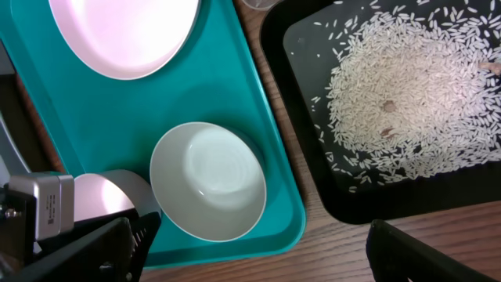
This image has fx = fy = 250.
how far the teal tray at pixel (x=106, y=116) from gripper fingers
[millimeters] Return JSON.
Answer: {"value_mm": 293}
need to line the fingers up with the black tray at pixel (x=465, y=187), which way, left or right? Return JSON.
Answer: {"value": "right"}
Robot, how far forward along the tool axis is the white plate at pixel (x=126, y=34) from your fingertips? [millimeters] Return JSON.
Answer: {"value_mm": 223}
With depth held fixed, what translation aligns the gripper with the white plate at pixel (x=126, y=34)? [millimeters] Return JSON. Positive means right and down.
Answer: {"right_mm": -134, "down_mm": -61}
